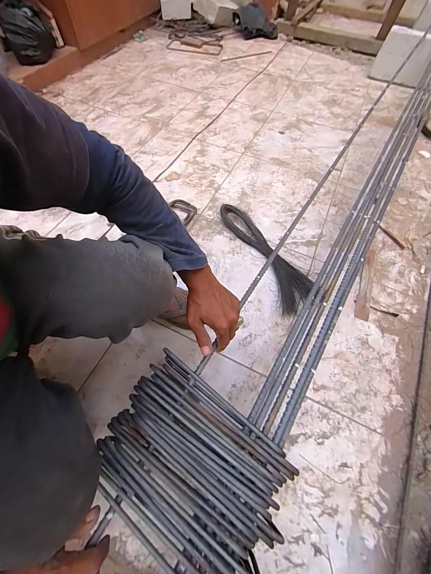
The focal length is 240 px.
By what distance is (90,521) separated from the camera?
0.30m

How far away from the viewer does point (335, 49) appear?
1.65 m

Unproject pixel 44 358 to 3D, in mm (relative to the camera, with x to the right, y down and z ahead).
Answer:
(-424, 176, 585)

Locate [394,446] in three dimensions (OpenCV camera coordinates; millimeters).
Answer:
(386, 345, 557)

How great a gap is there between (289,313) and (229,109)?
1.12m

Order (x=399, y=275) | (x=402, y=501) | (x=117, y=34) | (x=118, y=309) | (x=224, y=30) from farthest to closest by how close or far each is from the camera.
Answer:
(x=224, y=30)
(x=117, y=34)
(x=399, y=275)
(x=402, y=501)
(x=118, y=309)

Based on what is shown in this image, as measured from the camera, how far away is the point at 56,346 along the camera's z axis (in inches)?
23.72

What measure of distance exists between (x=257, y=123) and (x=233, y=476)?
1.33m

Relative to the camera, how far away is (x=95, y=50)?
1351 mm

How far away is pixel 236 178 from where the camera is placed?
942 mm

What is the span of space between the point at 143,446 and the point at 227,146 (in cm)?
110.7

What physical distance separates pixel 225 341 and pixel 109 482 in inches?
9.81

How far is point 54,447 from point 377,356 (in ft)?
2.32

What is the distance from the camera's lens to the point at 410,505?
0.51 meters

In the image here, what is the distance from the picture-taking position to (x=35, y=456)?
0.719ft

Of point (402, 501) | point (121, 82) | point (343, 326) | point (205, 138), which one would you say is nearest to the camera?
point (402, 501)

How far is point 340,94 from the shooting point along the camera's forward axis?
132.4 centimetres

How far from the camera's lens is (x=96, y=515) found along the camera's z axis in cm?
30.3

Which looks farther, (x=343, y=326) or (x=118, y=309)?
(x=343, y=326)

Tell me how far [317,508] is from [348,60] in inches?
91.85

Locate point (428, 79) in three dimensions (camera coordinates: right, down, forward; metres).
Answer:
(0.890, -0.875, 1.016)

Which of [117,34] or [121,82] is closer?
[121,82]

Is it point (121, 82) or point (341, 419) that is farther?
point (121, 82)
